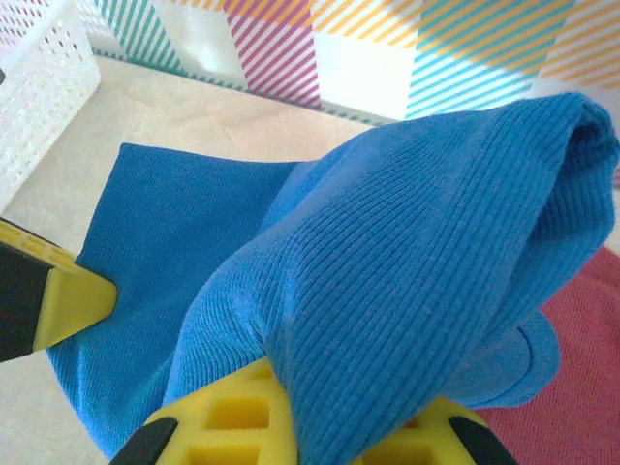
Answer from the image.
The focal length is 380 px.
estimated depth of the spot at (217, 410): 6.8 cm
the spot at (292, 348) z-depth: 6.5 cm
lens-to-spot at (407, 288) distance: 6.6 cm
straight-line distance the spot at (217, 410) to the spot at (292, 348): 1.8 cm
